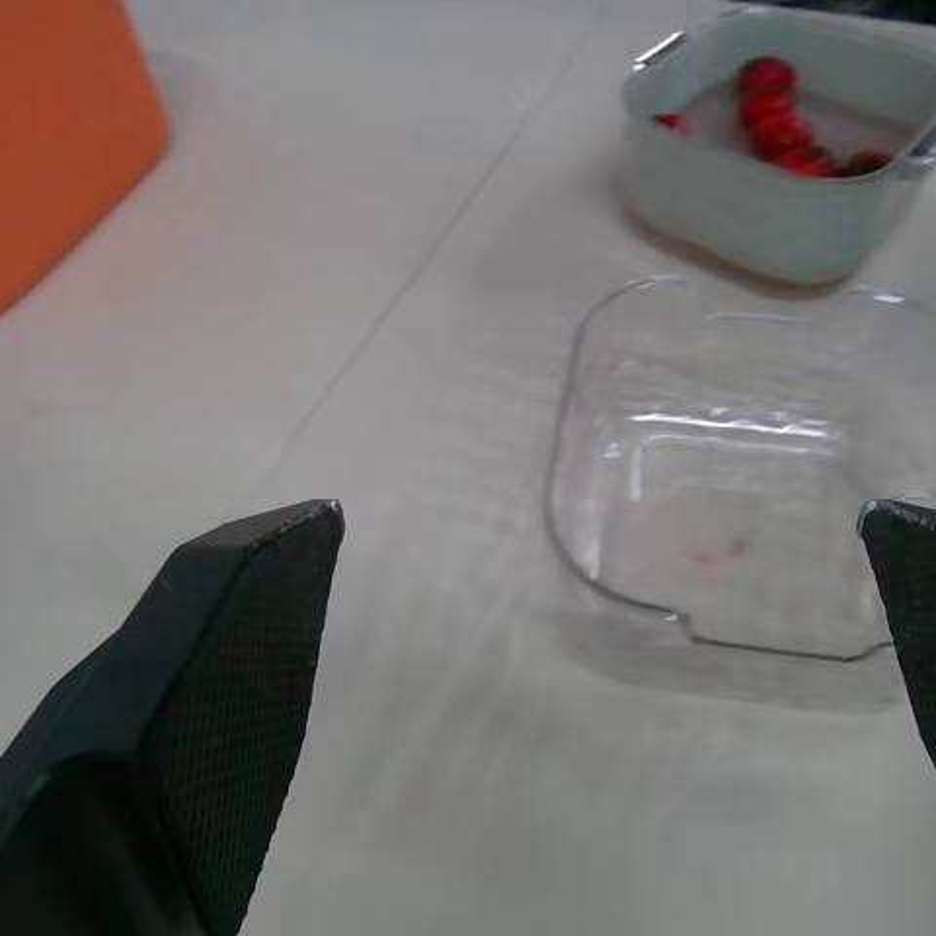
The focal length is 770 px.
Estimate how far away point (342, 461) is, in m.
0.349
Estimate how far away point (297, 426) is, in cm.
36.3
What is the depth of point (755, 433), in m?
0.349
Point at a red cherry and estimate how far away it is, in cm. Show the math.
Position in the image: (761, 73)
Opposite edges: (740, 76), (795, 71)
Apparent size = √((795 − 740)² + (76 − 71)²) = 55 px
True size ≈ 3.1 cm
Depth = focal length × true size / apparent size = 770 × 3.1 / 55 = 43.4 cm
